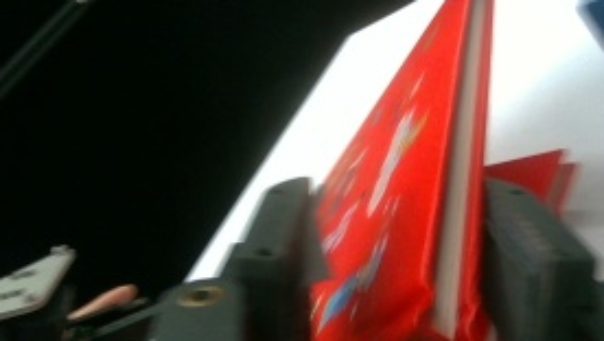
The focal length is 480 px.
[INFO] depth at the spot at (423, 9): 52.2 centimetres
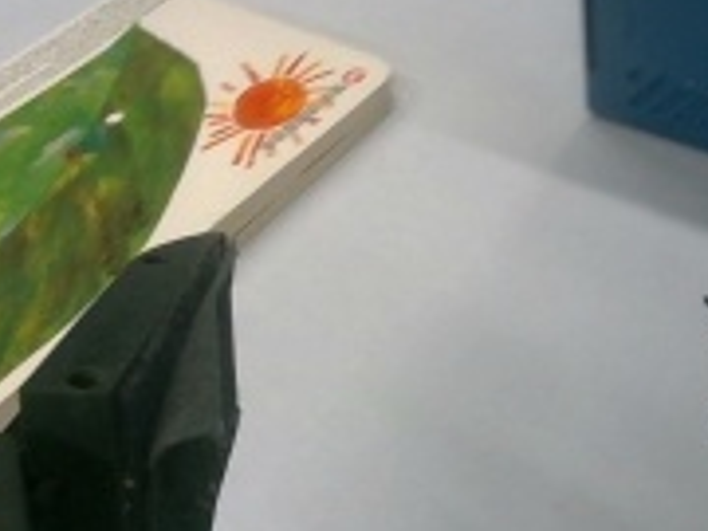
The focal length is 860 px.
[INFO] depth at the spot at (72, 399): 6.7 centimetres
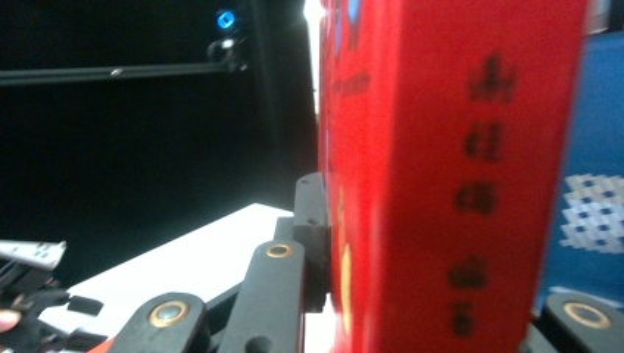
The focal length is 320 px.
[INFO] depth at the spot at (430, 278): 4.3 centimetres
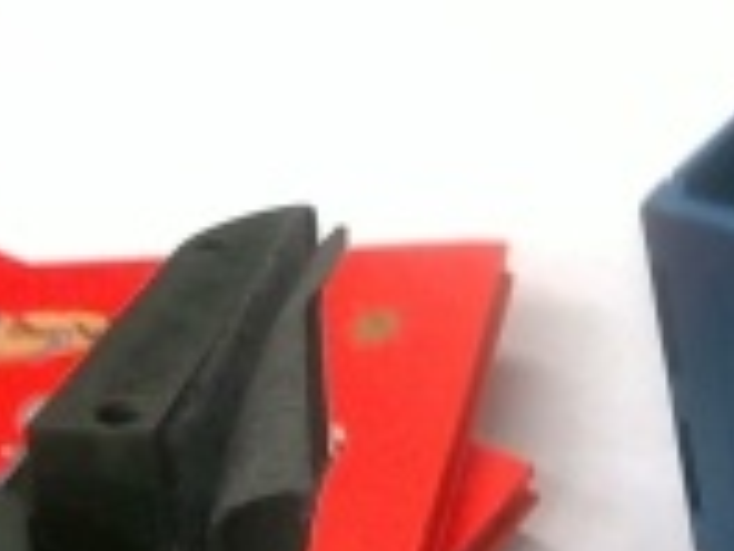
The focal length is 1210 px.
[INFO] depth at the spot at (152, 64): 49.9 centimetres
